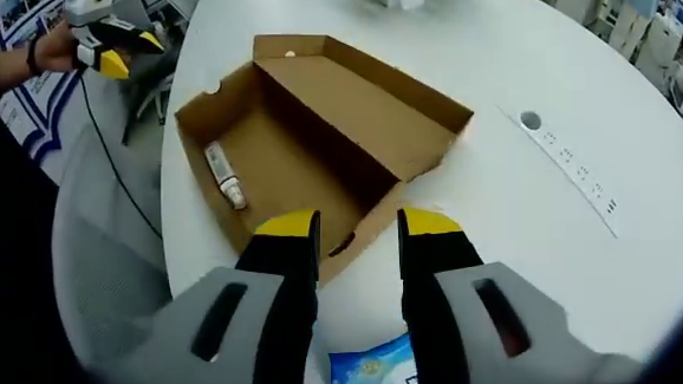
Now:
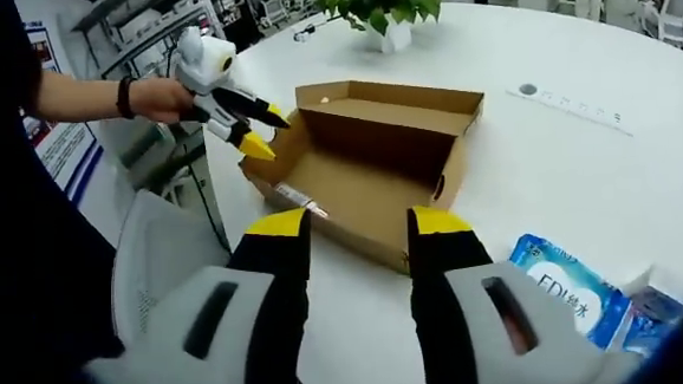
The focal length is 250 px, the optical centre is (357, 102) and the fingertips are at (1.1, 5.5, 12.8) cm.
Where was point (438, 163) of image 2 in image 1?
[375, 197]
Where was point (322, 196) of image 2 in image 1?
[249, 172]
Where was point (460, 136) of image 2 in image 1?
[404, 180]
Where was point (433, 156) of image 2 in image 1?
[373, 183]
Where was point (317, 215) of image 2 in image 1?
[227, 197]
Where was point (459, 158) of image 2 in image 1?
[393, 203]
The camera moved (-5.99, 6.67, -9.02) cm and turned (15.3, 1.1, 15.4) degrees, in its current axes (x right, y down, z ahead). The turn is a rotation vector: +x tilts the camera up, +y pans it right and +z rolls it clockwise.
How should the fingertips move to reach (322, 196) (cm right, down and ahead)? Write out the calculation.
Match in image 1: (249, 172)
Lens distortion: small
Corrected for the turn = (249, 172) rotated by (-15.3, -1.1, -15.4) degrees = (263, 285)
Disparity in y = 285 - 196 = 89 px
Pixels from centre = 285 - 102 = 183 px
Depth = (focal length · move down - pixels from centre · move ahead) / disparity = (250 · 6.67 - 183 · (-9.02)) / 89 = (1667.5 - (-1650.66)) / 89 = 3318.16 / 89 = 37.3 cm
Right of the camera ≈ -5.7 cm
Down from the camera ≈ 14.9 cm
Offset = (right, down, depth) - fingertips = (-5.7, 14.9, 37.3) - (1.1, 5.5, 12.8) = (-6.8, 9.4, 24.5) cm
Would closing now pinch that exact spot? no
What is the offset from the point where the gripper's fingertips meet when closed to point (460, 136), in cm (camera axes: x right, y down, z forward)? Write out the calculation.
Match in image 1: (404, 180)
Lens distortion: small
Corrected for the turn = (404, 180) rotated by (-15.3, -1.1, -15.4) degrees = (435, 243)
Disparity in y = 243 - 136 = 107 px
Pixels from centre = 243 - 102 = 141 px
Depth = (focal length · move down - pixels from centre · move ahead) / disparity = (250 · 6.67 - 141 · (-9.02)) / 107 = (1667.5 - (-1271.82)) / 107 = 2939.32 / 107 = 27.5 cm
Right of the camera ≈ 12.0 cm
Down from the camera ≈ 4.0 cm
Offset = (right, down, depth) - fingertips = (12.0, 4.0, 27.5) - (1.1, 5.5, 12.8) = (10.9, -1.5, 14.7) cm
Would closing now pinch that exact spot? no
